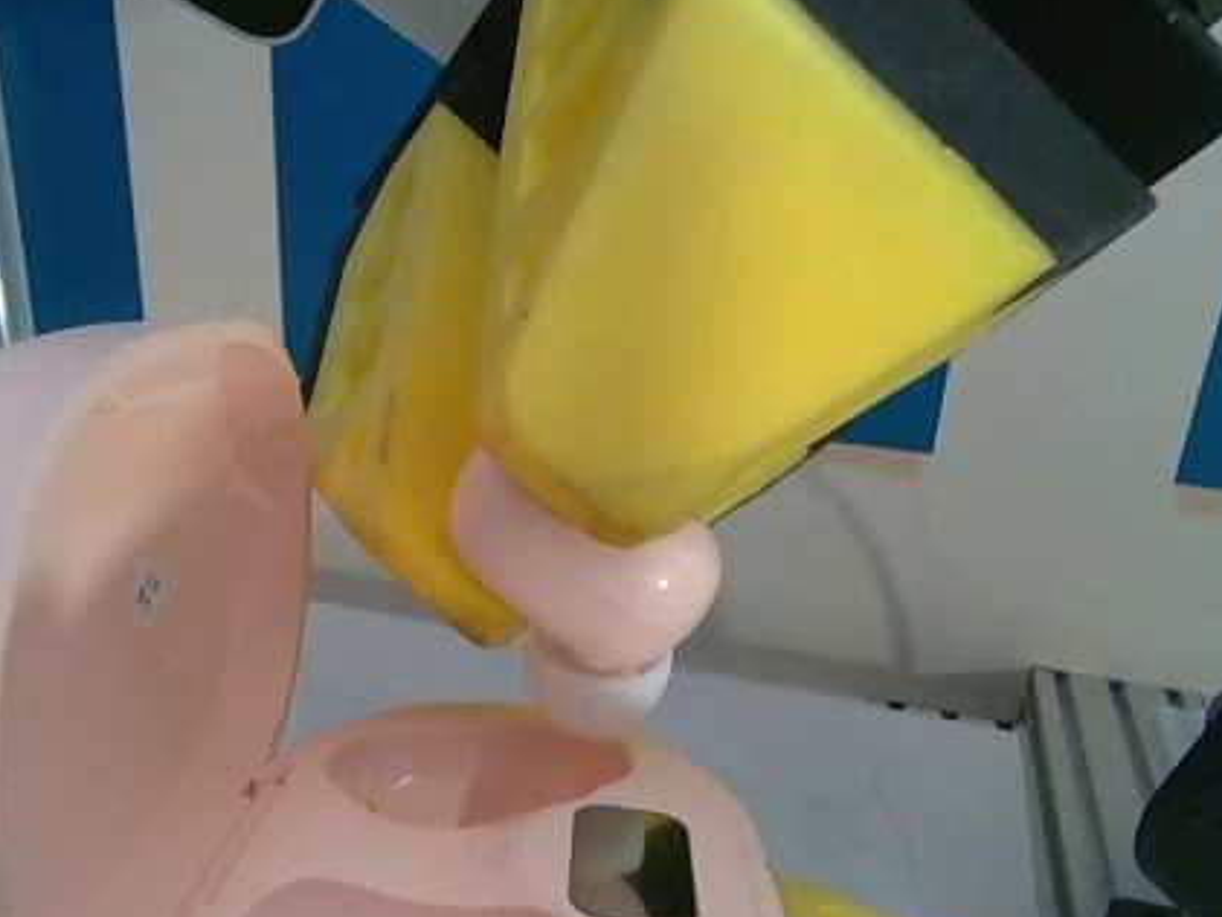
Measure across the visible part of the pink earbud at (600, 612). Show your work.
True span ≈ 1.6 cm
Endpoints: (471, 570), (683, 640)
Span in pixels = √((683 − 471)² + (640 − 570)²) = 223 px
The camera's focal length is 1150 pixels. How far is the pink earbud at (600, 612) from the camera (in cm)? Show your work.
Distance = focal length × true span ÷ span in pixels = 1150 × 1.6 ÷ 223 = 8.3 cm
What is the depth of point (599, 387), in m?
0.075
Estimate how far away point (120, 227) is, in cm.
78.8
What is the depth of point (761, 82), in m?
0.074
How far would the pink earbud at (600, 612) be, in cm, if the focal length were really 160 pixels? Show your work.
Distance = focal length × true span ÷ span in pixels = 160 × 1.6 ÷ 223 = 1.1 cm
